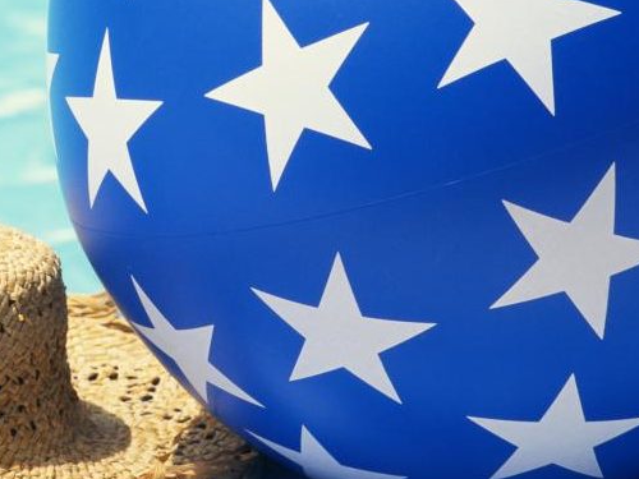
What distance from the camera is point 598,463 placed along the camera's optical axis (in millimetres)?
2045

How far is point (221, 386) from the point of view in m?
2.07

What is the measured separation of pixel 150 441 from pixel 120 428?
7 cm

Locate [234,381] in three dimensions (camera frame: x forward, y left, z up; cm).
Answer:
(204, 11, -18)

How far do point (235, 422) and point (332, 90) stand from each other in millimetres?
581

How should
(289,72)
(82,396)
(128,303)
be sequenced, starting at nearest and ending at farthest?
(289,72) → (128,303) → (82,396)

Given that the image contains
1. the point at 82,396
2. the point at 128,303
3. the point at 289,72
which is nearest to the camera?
the point at 289,72

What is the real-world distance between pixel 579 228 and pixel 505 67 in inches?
7.7

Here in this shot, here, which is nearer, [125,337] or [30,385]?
[30,385]

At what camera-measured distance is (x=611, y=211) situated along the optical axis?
177cm

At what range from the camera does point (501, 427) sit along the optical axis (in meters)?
1.95

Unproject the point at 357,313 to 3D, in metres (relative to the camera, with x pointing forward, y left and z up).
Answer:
(1.86, -0.04, -0.08)

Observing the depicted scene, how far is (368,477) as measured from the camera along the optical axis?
83.0 inches

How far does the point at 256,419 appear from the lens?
6.89ft

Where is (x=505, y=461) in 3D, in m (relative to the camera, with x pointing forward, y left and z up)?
(2.01, -0.22, -0.27)

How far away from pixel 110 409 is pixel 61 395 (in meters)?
0.18

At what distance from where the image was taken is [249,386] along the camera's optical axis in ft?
6.66

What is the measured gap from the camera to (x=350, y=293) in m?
1.85

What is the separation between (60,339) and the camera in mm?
2367

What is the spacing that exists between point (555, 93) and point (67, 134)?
665 millimetres

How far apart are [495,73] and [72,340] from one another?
132cm

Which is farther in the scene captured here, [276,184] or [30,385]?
[30,385]
